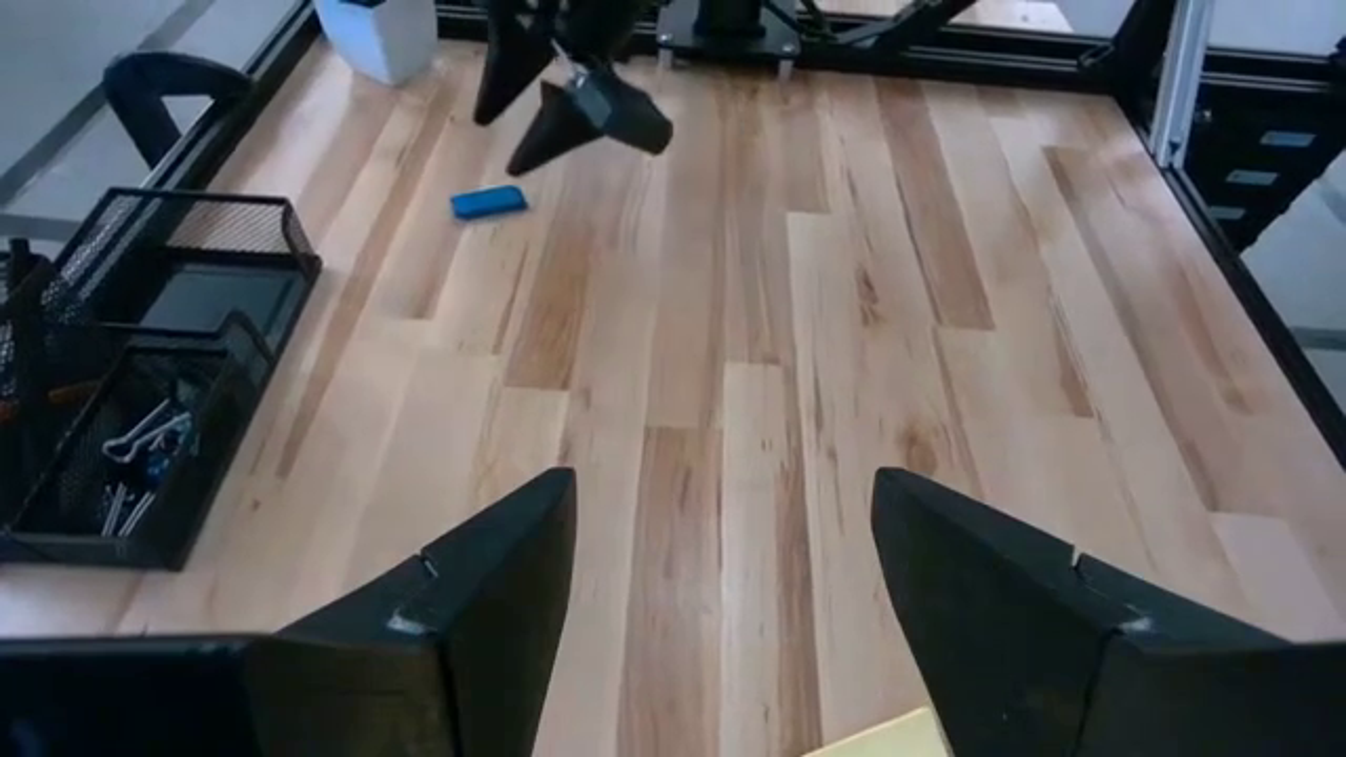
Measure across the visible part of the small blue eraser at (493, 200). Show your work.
Physical span ≈ 4.7 cm
Edges: (453, 208), (522, 196)
Span in pixels = √((522 − 453)² + (208 − 196)²) = 70 px
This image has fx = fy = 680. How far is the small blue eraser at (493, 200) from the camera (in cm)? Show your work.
Depth = focal length × physical span ÷ span in pixels = 680 × 4.7 ÷ 70 = 45.7 cm
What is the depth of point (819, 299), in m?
0.444
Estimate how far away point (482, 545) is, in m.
0.075
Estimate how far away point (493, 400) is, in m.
0.382
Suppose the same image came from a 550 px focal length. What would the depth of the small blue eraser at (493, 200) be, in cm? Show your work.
Depth = focal length × physical span ÷ span in pixels = 550 × 4.7 ÷ 70 = 36.9 cm
